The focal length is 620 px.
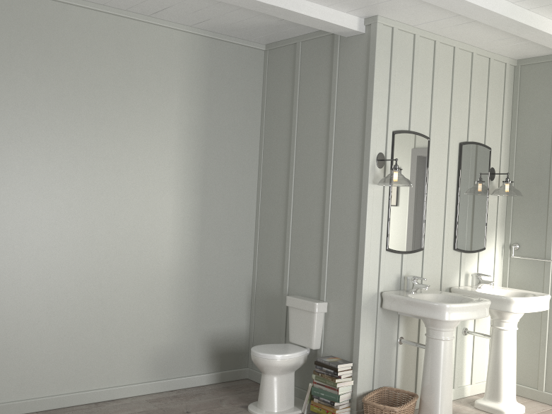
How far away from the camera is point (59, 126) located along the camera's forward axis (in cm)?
405

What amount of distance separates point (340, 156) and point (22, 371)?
8.60 feet

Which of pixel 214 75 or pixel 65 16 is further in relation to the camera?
pixel 214 75

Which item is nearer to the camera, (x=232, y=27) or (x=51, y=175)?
(x=51, y=175)

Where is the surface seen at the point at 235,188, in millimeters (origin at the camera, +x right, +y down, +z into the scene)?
(-333, -146, 5053)

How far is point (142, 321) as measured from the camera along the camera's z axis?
4.54m

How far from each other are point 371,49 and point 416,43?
1.46 feet

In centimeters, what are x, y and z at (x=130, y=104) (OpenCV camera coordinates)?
(-104, -73, 440)

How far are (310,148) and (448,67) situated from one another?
3.98 ft

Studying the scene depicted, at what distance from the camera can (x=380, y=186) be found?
14.5ft

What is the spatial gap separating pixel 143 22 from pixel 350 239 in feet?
7.02

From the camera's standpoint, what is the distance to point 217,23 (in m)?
4.60

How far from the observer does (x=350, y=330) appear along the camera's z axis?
4409 millimetres

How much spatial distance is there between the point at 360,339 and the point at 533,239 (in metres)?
1.93

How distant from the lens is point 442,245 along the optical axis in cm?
492

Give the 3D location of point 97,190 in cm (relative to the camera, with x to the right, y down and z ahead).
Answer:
(-124, -12, 425)

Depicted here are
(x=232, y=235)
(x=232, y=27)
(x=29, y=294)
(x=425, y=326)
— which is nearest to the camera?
(x=29, y=294)

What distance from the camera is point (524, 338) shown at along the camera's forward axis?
17.6ft

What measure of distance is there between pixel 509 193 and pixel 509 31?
1.38m

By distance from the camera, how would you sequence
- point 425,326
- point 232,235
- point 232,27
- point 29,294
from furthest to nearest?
point 232,235, point 232,27, point 425,326, point 29,294

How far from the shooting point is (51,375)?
4087 millimetres

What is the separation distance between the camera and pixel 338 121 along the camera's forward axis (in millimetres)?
4562

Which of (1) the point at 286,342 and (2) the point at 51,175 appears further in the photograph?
(1) the point at 286,342
